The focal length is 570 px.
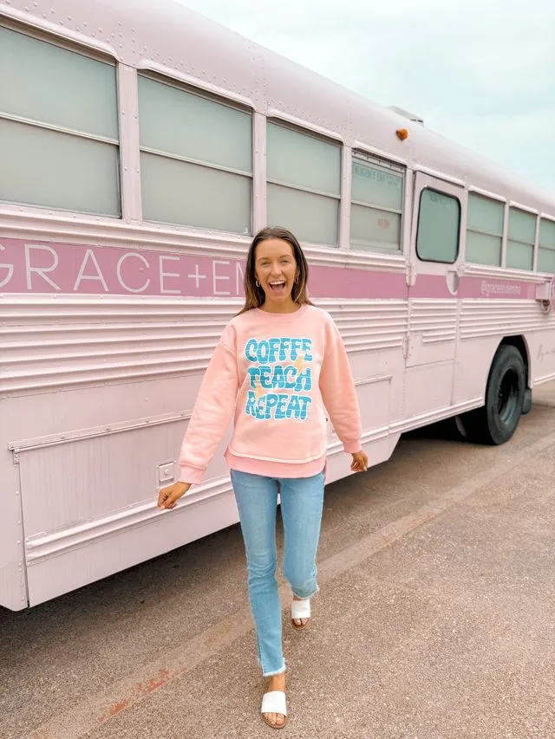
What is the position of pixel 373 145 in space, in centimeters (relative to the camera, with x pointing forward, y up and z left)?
(340, 134, -58)

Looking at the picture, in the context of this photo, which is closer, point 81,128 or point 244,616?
point 81,128

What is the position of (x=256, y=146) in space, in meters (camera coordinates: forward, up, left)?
(2.68, 1.05, 0.10)

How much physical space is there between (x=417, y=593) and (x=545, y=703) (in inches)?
32.4

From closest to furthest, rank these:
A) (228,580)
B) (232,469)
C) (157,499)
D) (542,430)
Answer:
(232,469), (157,499), (228,580), (542,430)

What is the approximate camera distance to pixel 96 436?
7.32ft

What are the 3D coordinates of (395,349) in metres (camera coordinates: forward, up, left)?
(3.79, 0.13, -0.79)

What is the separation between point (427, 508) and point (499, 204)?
2706 millimetres

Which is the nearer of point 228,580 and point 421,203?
point 228,580

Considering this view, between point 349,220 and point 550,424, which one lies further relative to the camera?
point 550,424

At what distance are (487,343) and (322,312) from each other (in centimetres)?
336

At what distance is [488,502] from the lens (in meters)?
4.11

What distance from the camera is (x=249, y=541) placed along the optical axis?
203cm

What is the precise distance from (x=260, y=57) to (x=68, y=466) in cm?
206

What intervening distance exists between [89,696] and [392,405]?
2.44m

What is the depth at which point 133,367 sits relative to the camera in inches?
91.3

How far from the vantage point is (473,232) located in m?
4.59

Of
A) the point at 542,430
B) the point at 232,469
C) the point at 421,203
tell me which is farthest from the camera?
the point at 542,430

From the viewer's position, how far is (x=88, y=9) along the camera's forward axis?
6.75 ft

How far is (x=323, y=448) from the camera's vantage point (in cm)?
205

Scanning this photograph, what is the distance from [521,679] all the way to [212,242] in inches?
87.3

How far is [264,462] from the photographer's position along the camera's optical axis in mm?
1956

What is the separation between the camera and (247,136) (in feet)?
8.70
